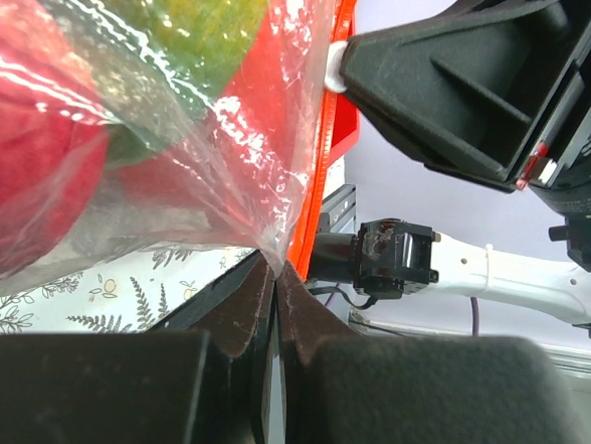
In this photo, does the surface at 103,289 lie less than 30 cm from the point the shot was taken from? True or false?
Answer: True.
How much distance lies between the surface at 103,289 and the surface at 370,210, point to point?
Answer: Roughly 624 mm.
